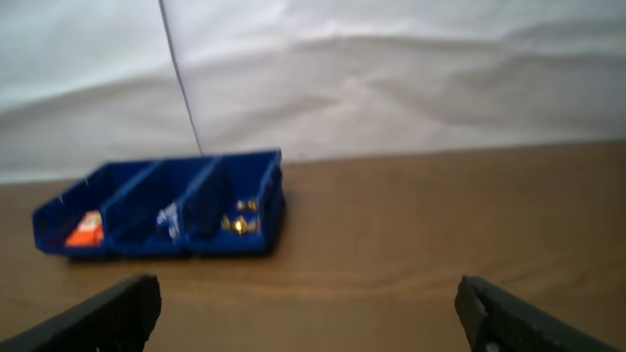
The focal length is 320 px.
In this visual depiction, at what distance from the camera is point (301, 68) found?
549mm

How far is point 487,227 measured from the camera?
397 mm

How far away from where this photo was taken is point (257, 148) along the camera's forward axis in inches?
24.55

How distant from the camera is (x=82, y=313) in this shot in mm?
69

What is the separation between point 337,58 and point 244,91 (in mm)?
175

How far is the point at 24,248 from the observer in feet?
1.550

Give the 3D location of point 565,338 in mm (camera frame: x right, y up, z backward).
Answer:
(50, -31, -62)

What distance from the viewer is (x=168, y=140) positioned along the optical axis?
0.629 metres

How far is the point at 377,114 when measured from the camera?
57.7cm

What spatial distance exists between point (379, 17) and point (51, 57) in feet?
1.919

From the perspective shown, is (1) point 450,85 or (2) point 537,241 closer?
(2) point 537,241

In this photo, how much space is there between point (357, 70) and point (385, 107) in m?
0.082

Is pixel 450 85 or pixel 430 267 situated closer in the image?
pixel 430 267

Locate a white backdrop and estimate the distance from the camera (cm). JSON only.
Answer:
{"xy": [392, 67], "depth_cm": 53.9}

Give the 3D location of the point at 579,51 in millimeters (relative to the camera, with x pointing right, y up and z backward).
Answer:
(430, 205, -510)

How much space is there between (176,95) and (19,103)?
32.9 cm

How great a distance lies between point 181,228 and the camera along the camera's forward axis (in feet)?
1.232

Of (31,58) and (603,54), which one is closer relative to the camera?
(603,54)
